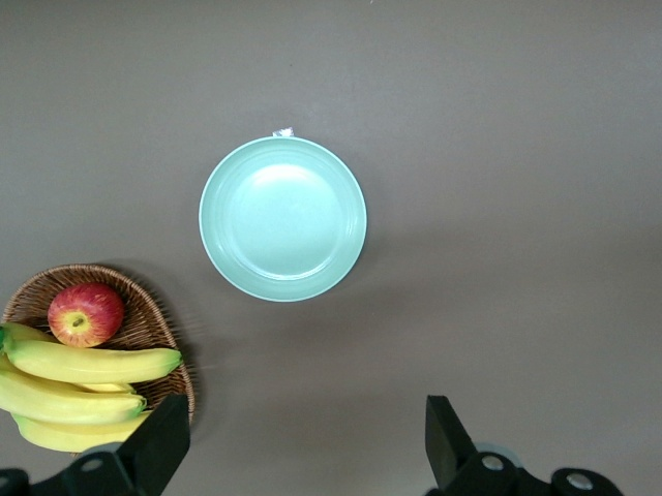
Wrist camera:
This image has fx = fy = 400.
Input: Suppose you set the red apple and the mint-green plate located at (283, 219) one over the other. Which one could fully conceal the other beneath it, the red apple or the mint-green plate located at (283, 219)? Return JSON.
Output: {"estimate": "the mint-green plate"}
Input: If the length of the mint-green plate located at (283, 219) is found by multiplying the length of the red apple by some factor, would a factor smaller than 1 be wrong? Return JSON.
Output: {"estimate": "yes"}
